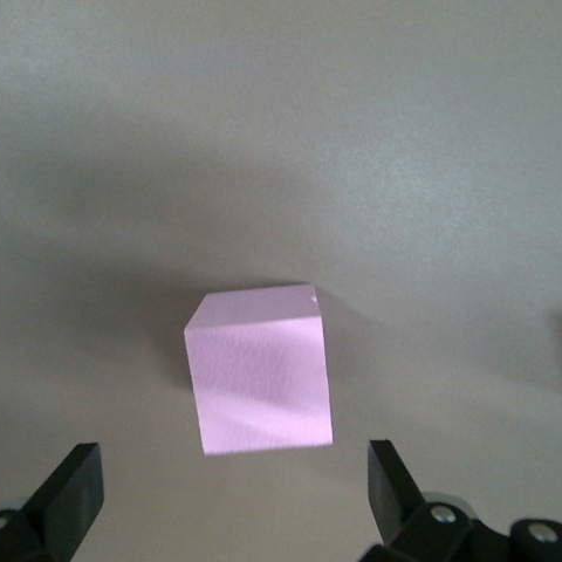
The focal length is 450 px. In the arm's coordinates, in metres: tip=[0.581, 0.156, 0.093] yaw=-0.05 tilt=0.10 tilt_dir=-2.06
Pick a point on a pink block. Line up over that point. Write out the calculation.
Pink block: pixel (256, 368)
Going straight down, the gripper lands at: (243, 409)
Error right in the picture ≈ 0.006 m
Error up in the picture ≈ 0.018 m
Picture right, in the arm's axes = (cos(yaw), sin(yaw)) = (cos(-0.05), sin(-0.05)) = (0.999, -0.050)
Picture up, in the arm's axes = (-sin(yaw), cos(yaw)) = (0.050, 0.999)
Move = error right × picture right + error up × picture up = 0.006 × (0.999, -0.050) + 0.018 × (0.050, 0.999) = (0.007, 0.018) m
New position = tip + move = (0.581, 0.156) + (0.007, 0.018) = (0.588, 0.174) m
Length of the move = √(0.007² + 0.018²) = 0.019 m
Lined up to begin with (within 0.02 m)? 0.019 < 0.02, so yes
